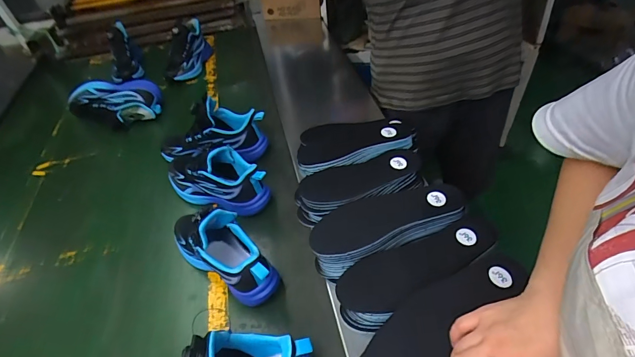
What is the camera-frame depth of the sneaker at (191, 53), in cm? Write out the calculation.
Opposite edges: (195, 17), (185, 81)
Physical size across the line of sight ~ 20.3 cm
Apparent size = sqrt((195 - 185)**2 + (81 - 17)**2) = 65 px
Focal length ~ 350 px
Distance = focal length * physical size / apparent size = 350 * 20.3 / 65 = 109.3 cm
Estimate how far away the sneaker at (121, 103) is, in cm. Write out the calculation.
Opposite edges: (67, 104), (162, 101)
Physical size across the line of sight ~ 26.0 cm
Apparent size = sqrt((162 - 67)**2 + (104 - 101)**2) = 95 px
Distance = focal length * physical size / apparent size = 350 * 26.0 / 95 = 95.8 cm
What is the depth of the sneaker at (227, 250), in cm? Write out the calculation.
Opposite edges: (193, 213), (259, 305)
Physical size across the line of sight ~ 18.2 cm
Apparent size = sqrt((259 - 193)**2 + (305 - 213)**2) = 113 px
Distance = focal length * physical size / apparent size = 350 * 18.2 / 113 = 56.4 cm
